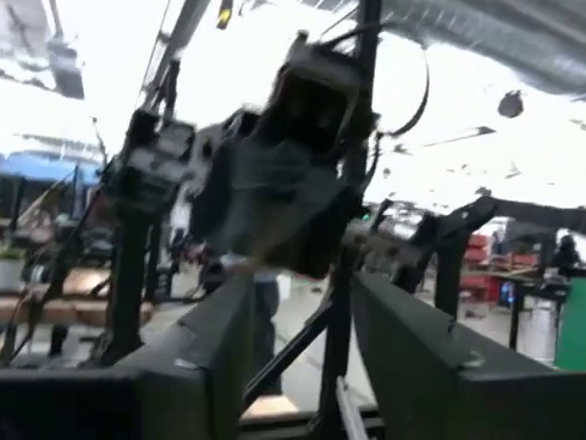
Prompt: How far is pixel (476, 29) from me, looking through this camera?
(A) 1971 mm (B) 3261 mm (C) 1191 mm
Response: (B) 3261 mm

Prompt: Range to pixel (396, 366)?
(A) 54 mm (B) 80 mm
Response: (B) 80 mm

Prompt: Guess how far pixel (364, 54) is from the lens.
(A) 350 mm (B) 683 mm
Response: (B) 683 mm

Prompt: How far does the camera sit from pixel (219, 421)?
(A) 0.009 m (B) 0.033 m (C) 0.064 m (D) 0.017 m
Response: (C) 0.064 m

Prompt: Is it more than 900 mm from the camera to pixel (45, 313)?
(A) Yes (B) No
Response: (A) Yes

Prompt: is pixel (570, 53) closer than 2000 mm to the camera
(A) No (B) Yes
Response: (A) No

